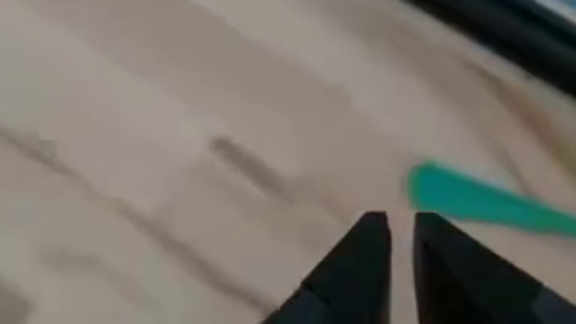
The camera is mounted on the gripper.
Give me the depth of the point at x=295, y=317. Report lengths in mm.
67 millimeters
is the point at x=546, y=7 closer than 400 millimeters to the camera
Yes
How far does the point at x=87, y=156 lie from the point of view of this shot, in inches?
9.2 inches
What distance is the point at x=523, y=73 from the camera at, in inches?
9.6 inches
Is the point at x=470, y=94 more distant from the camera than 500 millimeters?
No
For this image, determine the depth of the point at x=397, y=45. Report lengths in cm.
24.9 centimeters
